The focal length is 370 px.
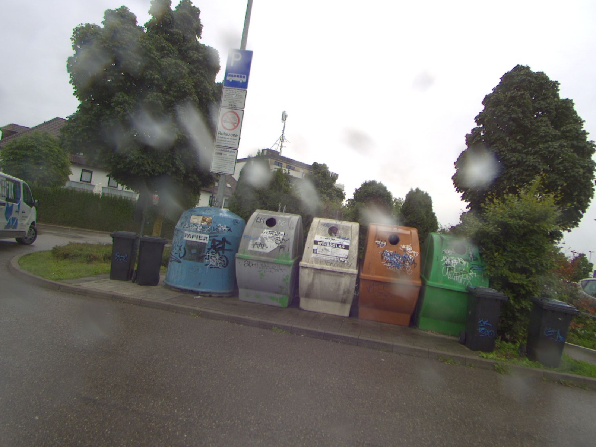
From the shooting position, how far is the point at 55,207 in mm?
30249

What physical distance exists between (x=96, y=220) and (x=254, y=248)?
29037 millimetres

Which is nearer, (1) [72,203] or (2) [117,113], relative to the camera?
(2) [117,113]

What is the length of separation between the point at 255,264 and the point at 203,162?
548 cm

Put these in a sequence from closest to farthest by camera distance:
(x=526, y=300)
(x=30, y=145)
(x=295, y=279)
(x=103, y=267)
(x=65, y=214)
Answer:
(x=526, y=300)
(x=295, y=279)
(x=103, y=267)
(x=65, y=214)
(x=30, y=145)

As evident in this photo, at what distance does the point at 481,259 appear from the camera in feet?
19.5

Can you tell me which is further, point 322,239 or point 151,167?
point 151,167

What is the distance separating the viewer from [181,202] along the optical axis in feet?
38.5

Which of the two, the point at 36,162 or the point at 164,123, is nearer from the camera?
the point at 164,123

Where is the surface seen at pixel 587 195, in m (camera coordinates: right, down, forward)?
(7.29, -0.69, 8.83)

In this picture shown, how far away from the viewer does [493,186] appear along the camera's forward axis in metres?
9.66

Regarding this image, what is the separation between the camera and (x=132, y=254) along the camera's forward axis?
7.26 metres

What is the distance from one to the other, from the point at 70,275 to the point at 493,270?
758cm

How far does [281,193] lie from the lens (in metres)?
8.70

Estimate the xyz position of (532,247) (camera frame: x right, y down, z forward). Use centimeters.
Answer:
(383, 38, 576)

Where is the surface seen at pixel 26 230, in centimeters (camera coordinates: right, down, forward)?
(-851, 22, 1212)

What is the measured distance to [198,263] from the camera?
6.84 meters

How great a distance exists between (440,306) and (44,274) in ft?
23.5

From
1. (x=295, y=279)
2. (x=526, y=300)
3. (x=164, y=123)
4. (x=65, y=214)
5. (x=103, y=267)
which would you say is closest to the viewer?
(x=526, y=300)

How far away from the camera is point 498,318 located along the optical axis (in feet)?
17.8

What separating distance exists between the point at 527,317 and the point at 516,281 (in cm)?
65

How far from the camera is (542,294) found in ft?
18.8

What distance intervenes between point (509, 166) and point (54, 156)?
36396 mm
